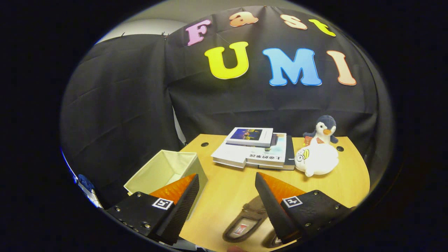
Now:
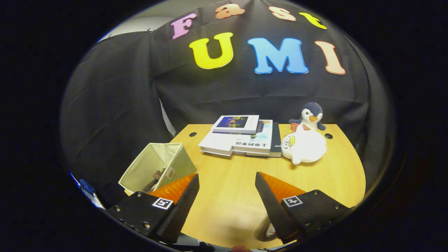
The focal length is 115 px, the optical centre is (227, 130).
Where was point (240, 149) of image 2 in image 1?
[254, 161]
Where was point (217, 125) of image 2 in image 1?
[231, 137]
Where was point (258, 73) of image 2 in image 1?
[273, 85]
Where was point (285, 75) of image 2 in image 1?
[299, 87]
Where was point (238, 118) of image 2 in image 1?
[252, 130]
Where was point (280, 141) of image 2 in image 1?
[294, 154]
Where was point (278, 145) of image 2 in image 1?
[292, 158]
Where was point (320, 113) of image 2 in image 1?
[334, 126]
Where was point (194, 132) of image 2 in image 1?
[206, 142]
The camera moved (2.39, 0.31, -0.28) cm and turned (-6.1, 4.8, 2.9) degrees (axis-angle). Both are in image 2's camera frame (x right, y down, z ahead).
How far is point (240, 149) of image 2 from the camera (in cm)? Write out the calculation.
In image 1: (254, 161)
Lens distortion: too large to triangulate
Estimated depth ≈ 47.4 cm
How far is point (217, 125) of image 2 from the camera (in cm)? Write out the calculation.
In image 1: (231, 137)
Lens distortion: small
With the camera's turn undone = (231, 137) rotated by (6.1, -4.8, -2.9) degrees = (221, 125)
Parallax in x = 221 − 217 = 4 px, too small to triangulate
Estimated depth ≈ 60.9 cm
